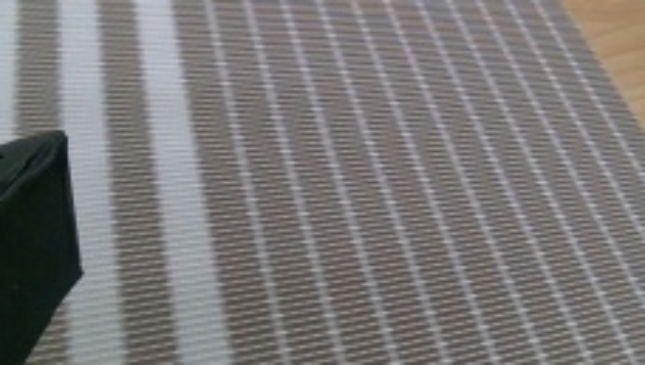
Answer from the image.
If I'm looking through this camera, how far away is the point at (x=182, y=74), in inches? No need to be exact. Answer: About 7 in.
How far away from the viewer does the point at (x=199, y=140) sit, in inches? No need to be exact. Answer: About 7 in.
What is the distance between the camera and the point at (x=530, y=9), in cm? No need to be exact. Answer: About 23 cm.
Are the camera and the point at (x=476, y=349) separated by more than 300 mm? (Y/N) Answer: N.
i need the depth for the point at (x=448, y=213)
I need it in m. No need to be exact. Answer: About 0.17 m.
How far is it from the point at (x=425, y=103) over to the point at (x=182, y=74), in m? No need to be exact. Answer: About 0.08 m.
